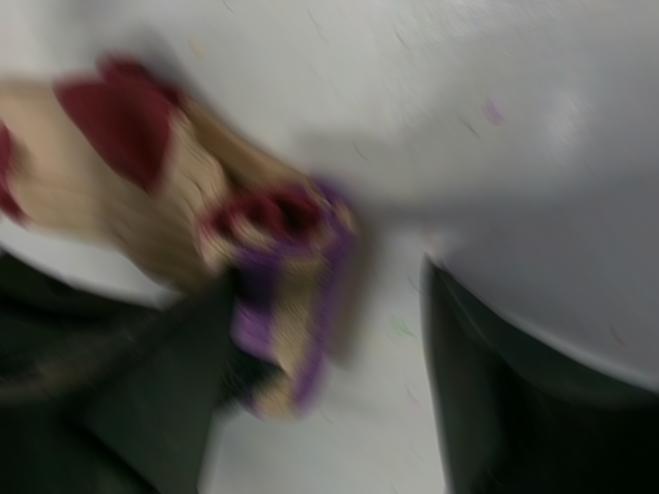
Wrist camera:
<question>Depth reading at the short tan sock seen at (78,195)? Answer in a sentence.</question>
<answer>The distance from the camera to the short tan sock seen at (78,195) is 8.7 inches.</answer>
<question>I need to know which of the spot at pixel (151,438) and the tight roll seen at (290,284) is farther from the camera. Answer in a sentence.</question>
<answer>Comparing the spot at pixel (151,438) with the tight roll seen at (290,284), the object at greater depth is the tight roll seen at (290,284).</answer>
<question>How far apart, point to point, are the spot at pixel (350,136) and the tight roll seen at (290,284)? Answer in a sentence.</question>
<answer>The spot at pixel (350,136) and the tight roll seen at (290,284) sit about 1.7 inches from each other.</answer>
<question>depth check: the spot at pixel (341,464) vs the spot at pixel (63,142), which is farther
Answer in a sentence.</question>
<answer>Out of the spot at pixel (341,464) and the spot at pixel (63,142), the one further from the camera is the spot at pixel (341,464).</answer>
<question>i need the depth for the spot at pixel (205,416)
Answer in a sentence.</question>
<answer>The depth of the spot at pixel (205,416) is 4.8 inches.</answer>
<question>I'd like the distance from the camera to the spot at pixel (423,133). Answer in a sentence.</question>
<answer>Relative to the camera, the spot at pixel (423,133) sits at a depth of 5.1 inches.</answer>
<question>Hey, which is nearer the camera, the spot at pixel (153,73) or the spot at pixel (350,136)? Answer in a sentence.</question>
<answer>Between the spot at pixel (153,73) and the spot at pixel (350,136), the one that comes first in depth is the spot at pixel (350,136).</answer>
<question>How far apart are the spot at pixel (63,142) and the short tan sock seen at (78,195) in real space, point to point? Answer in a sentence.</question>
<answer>The short tan sock seen at (78,195) lies at a distance from the spot at pixel (63,142) of about 1.0 inches.</answer>
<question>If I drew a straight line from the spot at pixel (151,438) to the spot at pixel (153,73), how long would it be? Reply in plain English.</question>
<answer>Straight-line distance, the spot at pixel (151,438) to the spot at pixel (153,73): 5.3 inches.</answer>
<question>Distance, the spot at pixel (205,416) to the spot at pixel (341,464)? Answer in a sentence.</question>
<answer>The segment joining the spot at pixel (205,416) and the spot at pixel (341,464) has a length of 5.6 inches.</answer>
